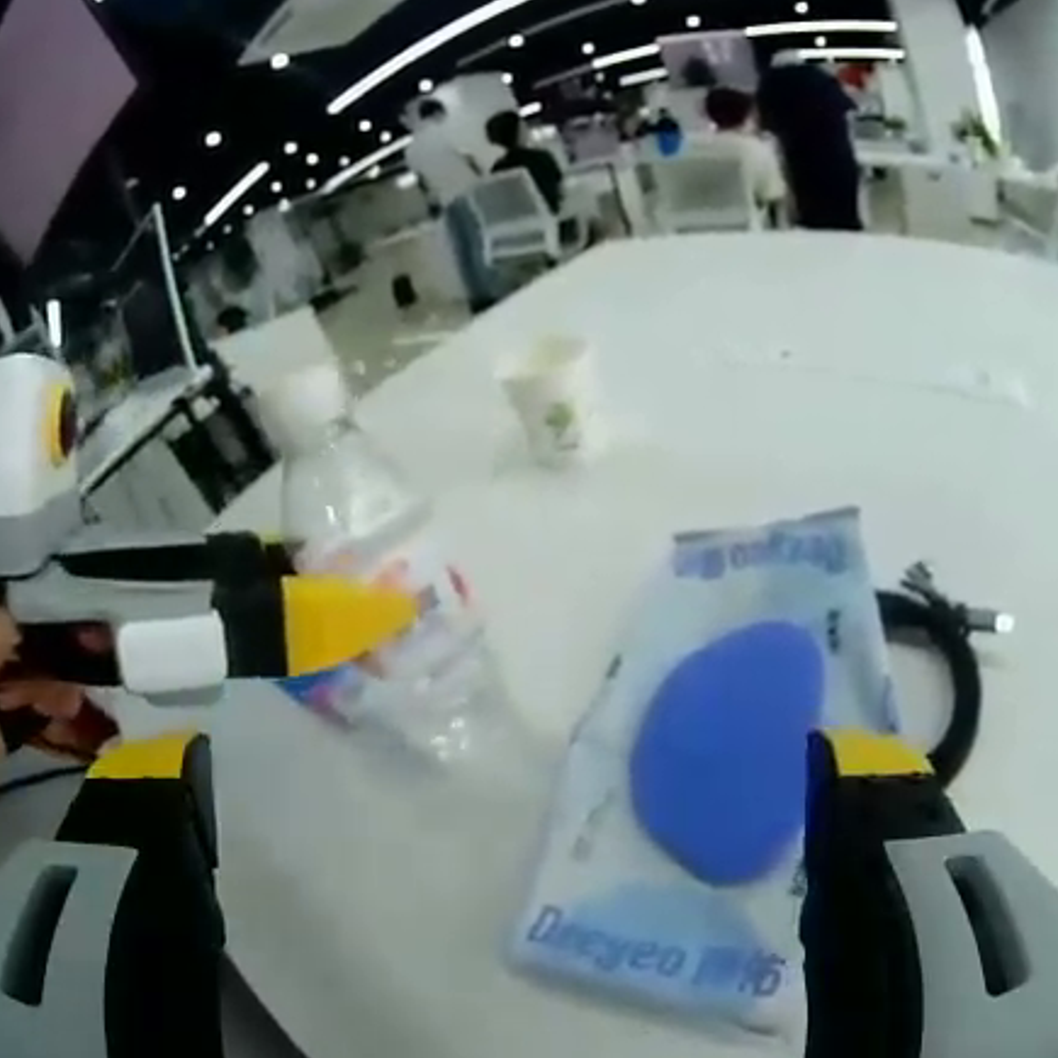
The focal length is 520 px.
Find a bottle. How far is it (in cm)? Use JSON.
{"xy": [426, 694], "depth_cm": 19.0}
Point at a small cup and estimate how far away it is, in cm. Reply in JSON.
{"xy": [550, 380], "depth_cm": 34.0}
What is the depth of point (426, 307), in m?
4.575
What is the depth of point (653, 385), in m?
0.443
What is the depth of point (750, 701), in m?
0.178
